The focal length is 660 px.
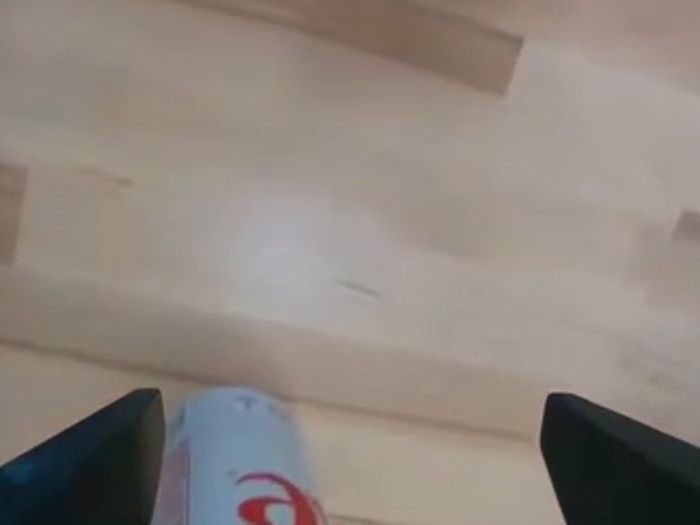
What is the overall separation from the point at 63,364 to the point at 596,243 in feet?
0.75

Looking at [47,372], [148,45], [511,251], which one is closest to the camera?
[148,45]

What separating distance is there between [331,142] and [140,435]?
0.594ft

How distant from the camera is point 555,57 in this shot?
263mm

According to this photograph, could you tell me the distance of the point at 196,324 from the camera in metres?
0.26

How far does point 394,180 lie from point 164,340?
0.11 meters

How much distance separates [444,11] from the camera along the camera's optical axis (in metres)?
0.25

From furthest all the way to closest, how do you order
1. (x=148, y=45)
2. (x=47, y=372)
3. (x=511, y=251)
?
(x=511, y=251), (x=47, y=372), (x=148, y=45)

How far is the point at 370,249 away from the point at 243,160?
0.06 m

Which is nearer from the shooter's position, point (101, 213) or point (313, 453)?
point (101, 213)

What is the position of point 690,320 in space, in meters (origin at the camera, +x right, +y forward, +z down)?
(0.156, 0.311, 0.027)

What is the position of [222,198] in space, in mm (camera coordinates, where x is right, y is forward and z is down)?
(-49, 251, -24)

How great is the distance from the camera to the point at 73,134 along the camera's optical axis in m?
0.23

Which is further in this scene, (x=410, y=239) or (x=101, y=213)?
(x=410, y=239)

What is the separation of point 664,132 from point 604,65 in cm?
4.0

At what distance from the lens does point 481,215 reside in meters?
0.28

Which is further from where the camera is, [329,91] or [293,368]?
[293,368]

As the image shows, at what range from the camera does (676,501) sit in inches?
3.03

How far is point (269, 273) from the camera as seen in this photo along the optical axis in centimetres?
26.3

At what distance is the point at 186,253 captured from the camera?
0.25m

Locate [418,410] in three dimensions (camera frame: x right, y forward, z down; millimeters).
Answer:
(30, 295, 67)

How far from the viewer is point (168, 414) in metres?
0.27

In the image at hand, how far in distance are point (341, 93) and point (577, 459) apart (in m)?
0.18
